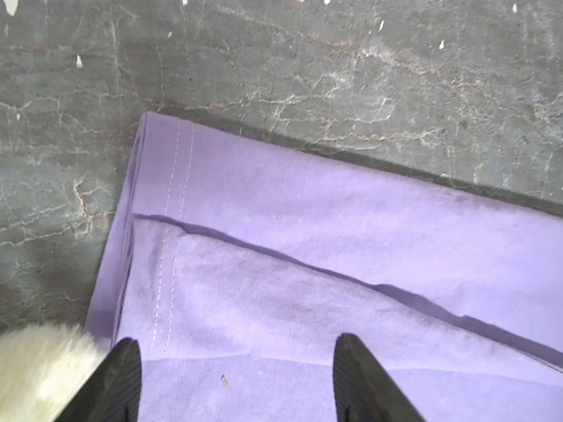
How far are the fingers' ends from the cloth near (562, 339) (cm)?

24.2 cm

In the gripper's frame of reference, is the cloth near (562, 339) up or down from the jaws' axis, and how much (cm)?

down: 10.5 cm

